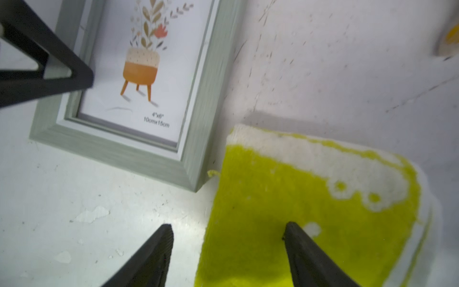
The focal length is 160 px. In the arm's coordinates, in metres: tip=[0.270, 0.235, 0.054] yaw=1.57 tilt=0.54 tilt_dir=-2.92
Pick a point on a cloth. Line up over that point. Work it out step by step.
Cloth: at (285, 199)
Where the gripper would land: (228, 229)
Offset right in the picture ≈ 0.035 m
Offset up in the picture ≈ 0.018 m
Picture right, in the arm's axes = (cos(yaw), sin(yaw)) = (cos(1.57), sin(1.57)) = (0.001, 1.000)
Picture up, in the arm's axes = (-sin(yaw), cos(yaw)) = (-1.000, 0.001)
Move = offset right × picture right + offset up × picture up = 0.035 × (0.001, 1.000) + 0.018 × (-1.000, 0.001) = (-0.018, 0.035) m
New position = tip + move = (0.270, 0.235) + (-0.018, 0.035) = (0.252, 0.270) m
Length of the move = √((-0.018)² + 0.035²) = 0.039 m
Already lined up (within 0.02 m)? 0.039 ≥ 0.02, so no
